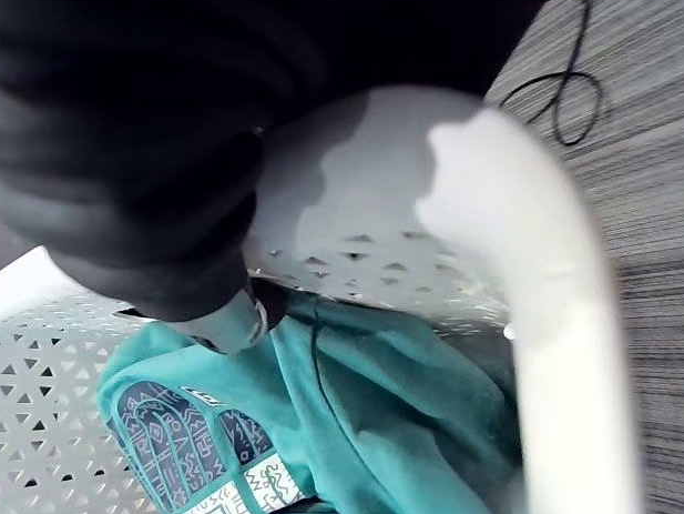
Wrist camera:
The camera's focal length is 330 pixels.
> What depth does the camera see pixel (277, 401) at in millimetres? Answer in a sentence.
Measured from the camera, pixel (277, 401) is 136 millimeters away.
> The teal cloth @ (322, 426) to pixel (671, 98), how far in millimetres? Answer in a sentence.
The real-world distance between the teal cloth @ (322, 426) and pixel (671, 98) is approximately 726 millimeters.
> Length of the straight line joining pixel (90, 345) and pixel (415, 248) in millimetres? Answer in a sentence.
The distance from pixel (90, 345) to pixel (415, 248) is 224 millimeters.
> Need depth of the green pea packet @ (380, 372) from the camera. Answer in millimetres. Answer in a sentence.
There isn't a green pea packet in this view.
